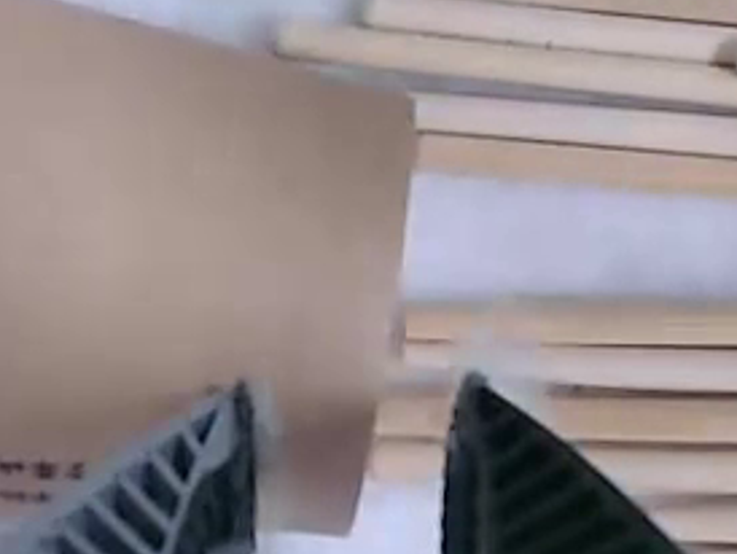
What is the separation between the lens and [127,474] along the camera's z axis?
0.11m

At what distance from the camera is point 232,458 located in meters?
0.12

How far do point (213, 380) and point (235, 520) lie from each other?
21 mm

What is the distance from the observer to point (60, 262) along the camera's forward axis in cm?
13.3

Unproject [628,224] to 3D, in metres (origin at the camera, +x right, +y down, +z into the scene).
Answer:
(0.038, -0.008, 0.178)

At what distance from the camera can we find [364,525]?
6.87 inches

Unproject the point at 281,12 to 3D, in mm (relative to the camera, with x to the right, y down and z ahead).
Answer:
(-13, -39, 176)

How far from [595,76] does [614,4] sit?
0.44 inches

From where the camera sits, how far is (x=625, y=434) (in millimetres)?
176

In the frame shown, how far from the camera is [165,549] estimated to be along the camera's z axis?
105 mm

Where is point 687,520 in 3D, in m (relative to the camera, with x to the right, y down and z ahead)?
(0.045, 0.034, 0.177)

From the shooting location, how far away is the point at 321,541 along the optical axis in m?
0.17

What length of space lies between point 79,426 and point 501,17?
83 mm

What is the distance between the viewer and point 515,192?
0.18 metres

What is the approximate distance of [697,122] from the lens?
17.7cm
